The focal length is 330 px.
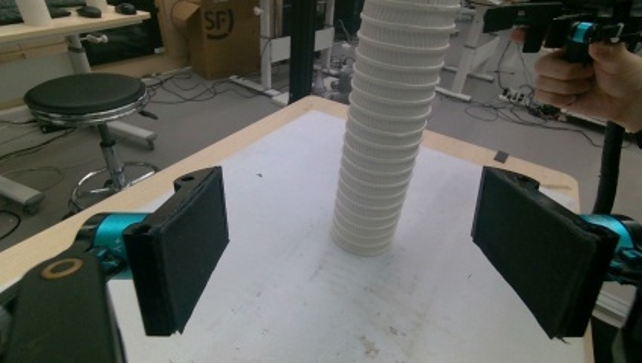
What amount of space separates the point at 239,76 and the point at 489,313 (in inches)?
99.88

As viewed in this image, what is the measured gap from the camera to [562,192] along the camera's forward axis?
0.547 metres

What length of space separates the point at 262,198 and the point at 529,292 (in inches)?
15.79

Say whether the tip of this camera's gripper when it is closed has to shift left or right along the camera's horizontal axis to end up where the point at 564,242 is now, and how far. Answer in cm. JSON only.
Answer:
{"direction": "right", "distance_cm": 4.2}

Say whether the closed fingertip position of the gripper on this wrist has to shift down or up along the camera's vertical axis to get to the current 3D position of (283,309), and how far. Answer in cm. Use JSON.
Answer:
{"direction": "down", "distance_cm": 12.1}

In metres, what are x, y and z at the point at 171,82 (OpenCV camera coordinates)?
(-1.090, -0.719, 2.402)

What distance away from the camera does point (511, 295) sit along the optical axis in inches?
14.05

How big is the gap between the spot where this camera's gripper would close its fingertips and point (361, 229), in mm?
260

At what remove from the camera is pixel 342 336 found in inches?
11.95

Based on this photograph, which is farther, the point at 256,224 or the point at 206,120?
the point at 206,120

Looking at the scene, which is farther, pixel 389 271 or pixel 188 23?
pixel 188 23

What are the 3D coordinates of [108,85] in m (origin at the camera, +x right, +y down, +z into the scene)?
(-0.666, -0.298, 1.023)

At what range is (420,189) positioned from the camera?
50.9cm

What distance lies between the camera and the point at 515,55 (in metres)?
2.933

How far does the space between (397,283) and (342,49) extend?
336.6 centimetres

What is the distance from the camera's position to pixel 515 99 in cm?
260.6

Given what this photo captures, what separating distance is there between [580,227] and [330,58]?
3142 mm

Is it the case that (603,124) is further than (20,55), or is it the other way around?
(603,124)

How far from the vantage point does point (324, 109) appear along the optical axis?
760mm

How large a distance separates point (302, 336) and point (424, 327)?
0.120m

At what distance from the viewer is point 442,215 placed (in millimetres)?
462

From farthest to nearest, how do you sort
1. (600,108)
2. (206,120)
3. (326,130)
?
(206,120)
(326,130)
(600,108)

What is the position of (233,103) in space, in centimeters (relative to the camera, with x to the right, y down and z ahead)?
(-57.5, -51.2, 219.3)

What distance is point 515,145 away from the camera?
2.037 m

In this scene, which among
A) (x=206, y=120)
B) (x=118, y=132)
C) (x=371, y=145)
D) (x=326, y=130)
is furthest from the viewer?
(x=206, y=120)

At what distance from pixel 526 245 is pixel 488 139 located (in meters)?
2.254

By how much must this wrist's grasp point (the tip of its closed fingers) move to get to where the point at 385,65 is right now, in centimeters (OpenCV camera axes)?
(4.2, -9.9, 15.3)
